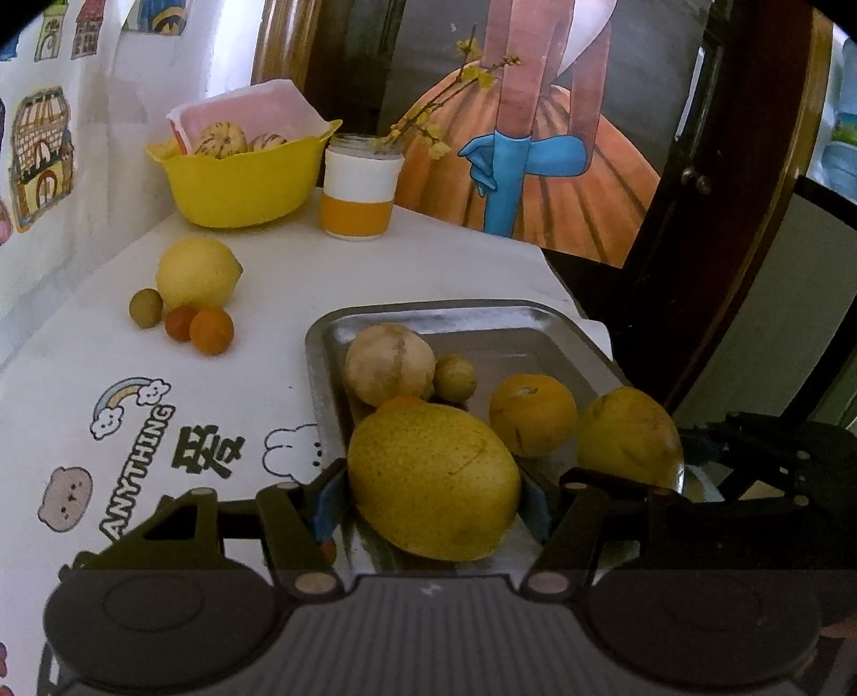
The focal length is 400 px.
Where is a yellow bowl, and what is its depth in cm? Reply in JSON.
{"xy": [245, 189], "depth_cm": 31.3}
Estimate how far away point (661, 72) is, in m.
0.518
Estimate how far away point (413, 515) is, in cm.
11.6
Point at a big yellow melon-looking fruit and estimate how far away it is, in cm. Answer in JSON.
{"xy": [433, 479], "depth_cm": 11.6}
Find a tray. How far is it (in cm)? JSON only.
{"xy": [504, 337], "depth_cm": 29.3}
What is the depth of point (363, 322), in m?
0.264
